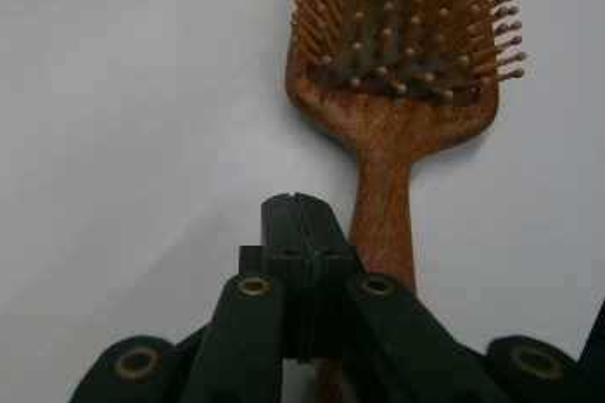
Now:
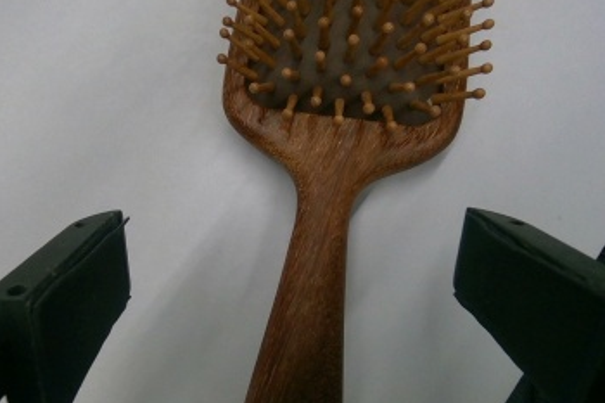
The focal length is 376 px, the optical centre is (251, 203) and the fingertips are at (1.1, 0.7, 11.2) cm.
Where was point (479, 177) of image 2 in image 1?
[515, 160]
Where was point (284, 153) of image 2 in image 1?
[346, 125]
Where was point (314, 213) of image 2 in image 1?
[379, 173]
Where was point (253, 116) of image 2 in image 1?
[315, 95]
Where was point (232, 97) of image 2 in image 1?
[296, 80]
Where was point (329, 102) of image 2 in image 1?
[384, 83]
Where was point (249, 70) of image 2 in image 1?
[313, 55]
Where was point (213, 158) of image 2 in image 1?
[271, 139]
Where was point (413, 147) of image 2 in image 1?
[462, 124]
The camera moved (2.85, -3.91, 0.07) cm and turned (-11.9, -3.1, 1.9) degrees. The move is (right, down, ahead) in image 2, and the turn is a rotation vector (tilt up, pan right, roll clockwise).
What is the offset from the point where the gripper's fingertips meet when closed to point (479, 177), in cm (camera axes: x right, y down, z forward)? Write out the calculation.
Same point in image 1: (515, 160)
Lens distortion: small
Corrected for the turn = (515, 160) rotated by (11.9, 3.1, -1.9) degrees = (558, 64)
Disparity in y = 64 - 177 = -113 px
Pixels from centre = 64 - 203 = -139 px
Depth = (focal length * move down - pixels from centre * move ahead) / disparity = (376 * (-3.91) - (-139) * 0.07) / (-113) = (-1470.16 - (-9.73)) / (-113) = -1460.43 / (-113) = 12.9 cm
Right of the camera = (x - centre x) * depth / focal length = (479 - 251) * 12.9 / 376 = 7.8 cm
Down from the camera = (y - centre y) * depth / focal length = (177 - 203) * 12.9 / 376 = -0.9 cm
Offset = (right, down, depth) - fingertips = (7.8, -0.9, 12.9) - (1.1, 0.7, 11.2) = (6.7, -1.6, 1.7) cm
Between the fingers? no
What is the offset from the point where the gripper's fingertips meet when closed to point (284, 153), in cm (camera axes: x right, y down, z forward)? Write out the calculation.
Same point in image 1: (346, 125)
Lens distortion: small
Corrected for the turn = (346, 125) rotated by (11.9, 3.1, -1.9) degrees = (371, 33)
Disparity in y = 33 - 153 = -120 px
Pixels from centre = 33 - 203 = -170 px
Depth = (focal length * move down - pixels from centre * move ahead) / disparity = (376 * (-3.91) - (-170) * 0.07) / (-120) = (-1470.16 - (-11.9)) / (-120) = -1458.26 / (-120) = 12.2 cm
Right of the camera = (x - centre x) * depth / focal length = (284 - 251) * 12.2 / 376 = 1.1 cm
Down from the camera = (y - centre y) * depth / focal length = (153 - 203) * 12.2 / 376 = -1.6 cm
Offset = (right, down, depth) - fingertips = (1.1, -1.6, 12.2) - (1.1, 0.7, 11.2) = (0.0, -2.3, 1.0) cm
Between the fingers? no
